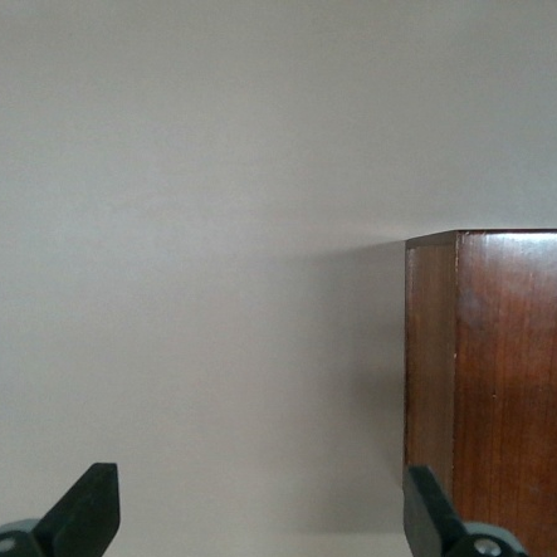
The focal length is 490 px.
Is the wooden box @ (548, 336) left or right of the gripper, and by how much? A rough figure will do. Should be 0.24 metres right.
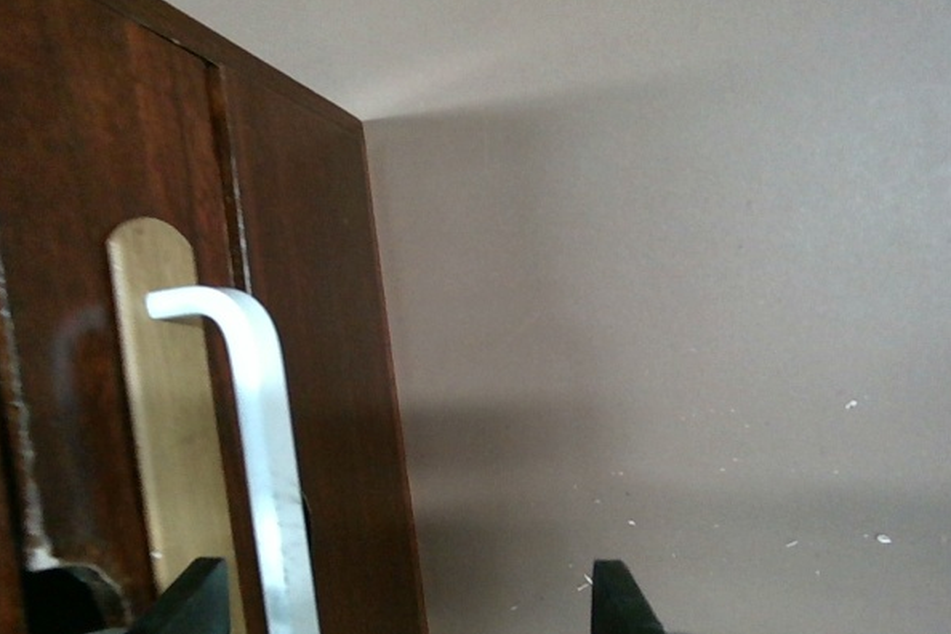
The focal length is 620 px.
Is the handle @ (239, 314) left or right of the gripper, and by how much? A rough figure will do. Should be 0.04 metres left.
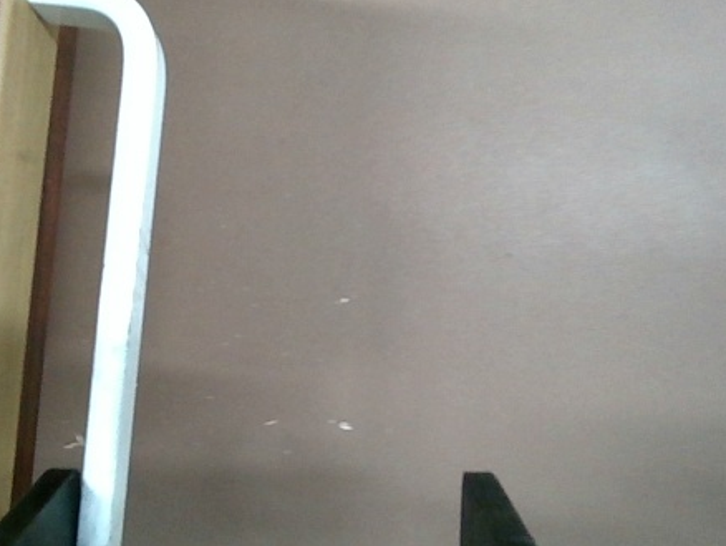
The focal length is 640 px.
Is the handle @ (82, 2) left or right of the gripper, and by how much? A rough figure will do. Should be 0.04 metres left.
